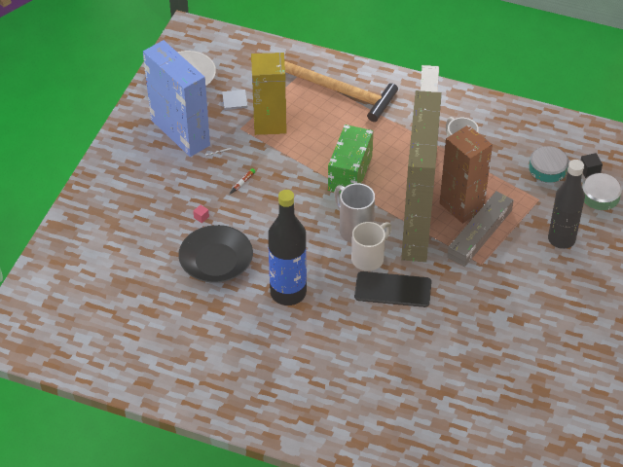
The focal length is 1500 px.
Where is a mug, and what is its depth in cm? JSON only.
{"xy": [354, 207], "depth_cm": 322.4}
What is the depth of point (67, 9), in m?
5.01
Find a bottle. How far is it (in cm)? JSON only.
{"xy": [568, 208], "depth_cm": 310.0}
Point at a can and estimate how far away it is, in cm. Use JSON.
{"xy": [548, 163], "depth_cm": 330.9}
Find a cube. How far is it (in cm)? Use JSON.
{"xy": [591, 164], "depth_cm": 330.6}
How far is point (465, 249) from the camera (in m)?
3.15
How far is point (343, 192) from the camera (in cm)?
315.7
